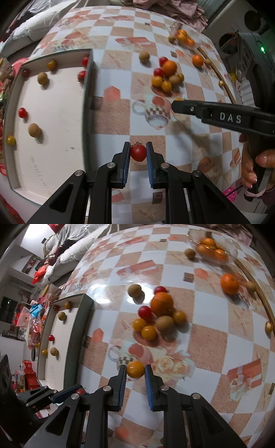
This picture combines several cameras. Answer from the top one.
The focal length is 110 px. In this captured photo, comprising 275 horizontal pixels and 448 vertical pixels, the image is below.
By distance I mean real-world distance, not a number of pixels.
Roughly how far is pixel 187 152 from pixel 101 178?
186mm

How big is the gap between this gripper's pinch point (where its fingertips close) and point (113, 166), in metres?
0.058

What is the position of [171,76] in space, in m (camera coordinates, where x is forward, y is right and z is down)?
(0.207, 0.072, -0.089)

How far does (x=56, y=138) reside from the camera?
136 millimetres

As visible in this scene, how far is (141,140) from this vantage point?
0.179 metres

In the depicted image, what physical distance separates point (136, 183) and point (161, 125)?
4.51 inches

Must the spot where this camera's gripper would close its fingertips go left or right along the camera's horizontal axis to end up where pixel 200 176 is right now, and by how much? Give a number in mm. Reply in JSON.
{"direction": "right", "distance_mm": 45}

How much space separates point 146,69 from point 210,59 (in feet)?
1.133

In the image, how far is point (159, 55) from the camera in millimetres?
239

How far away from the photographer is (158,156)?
93 millimetres

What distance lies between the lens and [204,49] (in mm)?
331

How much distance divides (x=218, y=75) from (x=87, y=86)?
423mm

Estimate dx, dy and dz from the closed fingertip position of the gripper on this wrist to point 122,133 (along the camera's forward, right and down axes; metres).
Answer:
(0.043, -0.026, -0.008)

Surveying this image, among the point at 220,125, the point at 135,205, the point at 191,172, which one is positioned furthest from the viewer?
the point at 191,172

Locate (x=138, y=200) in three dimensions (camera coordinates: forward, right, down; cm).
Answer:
(14.7, 0.0, 14.8)

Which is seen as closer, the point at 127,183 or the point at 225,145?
the point at 127,183

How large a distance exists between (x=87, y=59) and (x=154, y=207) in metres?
0.313

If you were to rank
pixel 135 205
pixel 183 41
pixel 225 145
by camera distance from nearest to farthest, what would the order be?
pixel 135 205, pixel 225 145, pixel 183 41

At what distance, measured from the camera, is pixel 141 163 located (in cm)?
16.9

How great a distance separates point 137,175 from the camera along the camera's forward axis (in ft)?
0.533

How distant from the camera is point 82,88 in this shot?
170 mm

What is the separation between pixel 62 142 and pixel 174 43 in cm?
40.0

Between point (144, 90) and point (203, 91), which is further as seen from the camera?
point (203, 91)

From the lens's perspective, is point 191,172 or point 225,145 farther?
point 225,145

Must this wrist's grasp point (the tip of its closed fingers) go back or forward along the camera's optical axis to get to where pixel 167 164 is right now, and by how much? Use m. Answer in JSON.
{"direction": "back", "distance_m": 0.053}

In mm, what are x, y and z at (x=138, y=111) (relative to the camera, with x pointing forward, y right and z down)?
(189, 0, -11)

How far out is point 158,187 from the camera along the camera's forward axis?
6.4cm
